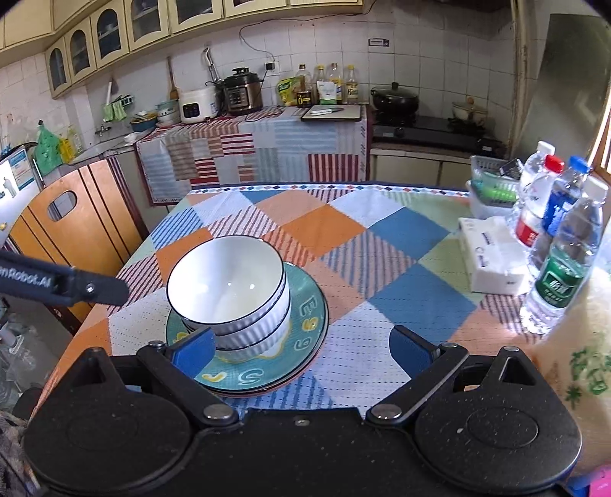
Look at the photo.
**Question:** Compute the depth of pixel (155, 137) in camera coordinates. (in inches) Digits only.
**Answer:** 55.4

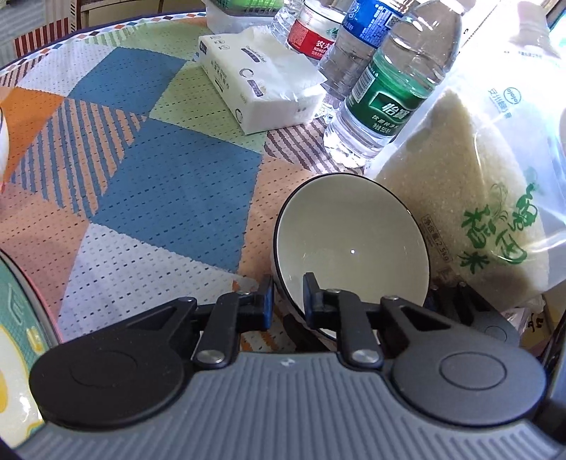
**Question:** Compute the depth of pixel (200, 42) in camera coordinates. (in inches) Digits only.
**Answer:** 9.8

